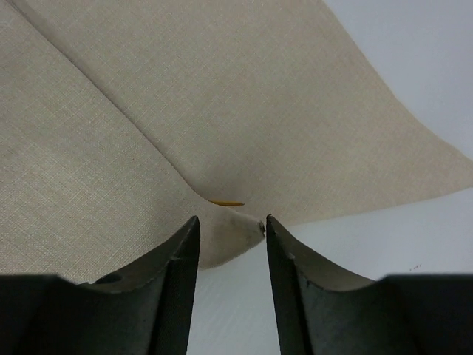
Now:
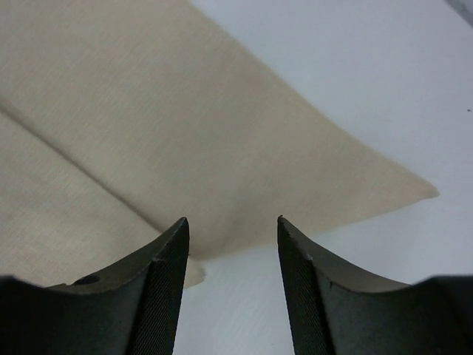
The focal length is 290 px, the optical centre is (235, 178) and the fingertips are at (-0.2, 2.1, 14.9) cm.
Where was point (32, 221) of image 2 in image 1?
[44, 160]
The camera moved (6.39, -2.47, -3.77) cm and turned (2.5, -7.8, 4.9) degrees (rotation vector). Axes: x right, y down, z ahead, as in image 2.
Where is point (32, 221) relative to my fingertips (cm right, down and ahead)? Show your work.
In image 1: (44, 160)
Lens distortion: small
With the camera's turn undone = (44, 160) rotated by (-2.5, 7.8, -4.9) degrees = (96, 187)
Shift in x = 96 − 32 = 64 px
Pixels from centre = 96 − 235 = -139 px
Depth = (focal length × move right − pixels from centre × move ahead) / shift = (290 × 6.39 − (-139) × (-3.77)) / 64 = (1853.1 − 524.03) / 64 = 1329.07 / 64 = 20.8 cm
Right of the camera ≈ -14.8 cm
Down from the camera ≈ 3.1 cm
From the fingertips = (right, down, depth) − fingertips = (-14.8, 3.1, 20.8) − (-0.2, 2.1, 14.9) = (-14.6, 1.0, 5.9) cm
Between the fingers? no
